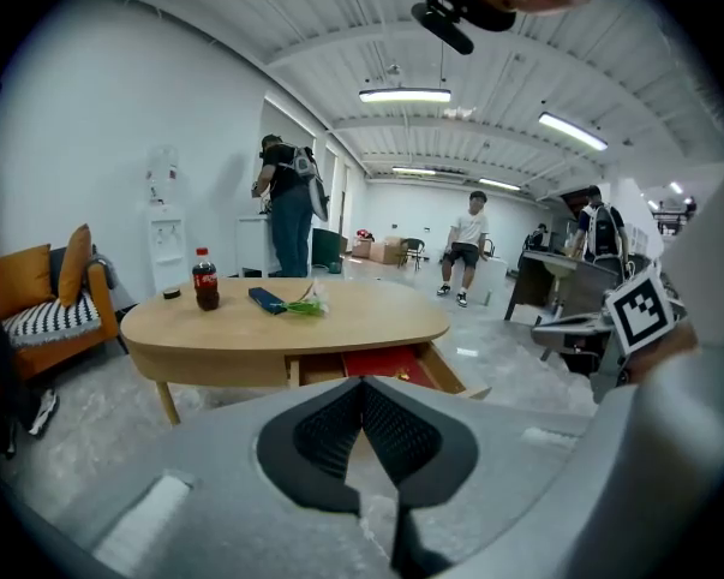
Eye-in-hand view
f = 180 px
Query: Let me know the depth of the cola bottle at column 205, row 279.
A) 0.37m
B) 0.08m
C) 0.17m
Result: A)
Query: Guess how far the point at column 509, row 204 is from the lens.
A) 2.09m
B) 4.31m
C) 8.92m
Result: B)
Query: distance between the cola bottle at column 205, row 279 and the point at column 514, row 204?
A) 6.83m
B) 3.74m
C) 2.04m
Result: A)
Query: What depth would a depth sensor at the camera report for the point at column 353, row 185?
A) 2.27m
B) 3.36m
C) 4.97m
D) 1.53m
Result: C)
Query: Straight-line distance, the point at column 305, row 230 to the point at column 273, row 317?
A) 0.53m
B) 1.72m
C) 0.78m
D) 1.16m
Result: B)
Query: Give an estimate of the distance between the point at column 509, row 204 and the point at column 514, row 314.
A) 2.99m
B) 1.28m
C) 1.95m
D) 4.59m
Result: D)
Query: Pick the nearer of the point at column 514, row 204 and the point at column 305, row 230.
A) the point at column 305, row 230
B) the point at column 514, row 204
Result: A)
Query: Tell me the distance between the camera and the point at column 514, row 314.
A) 0.94m
B) 1.85m
C) 7.13m
D) 3.63m
Result: B)
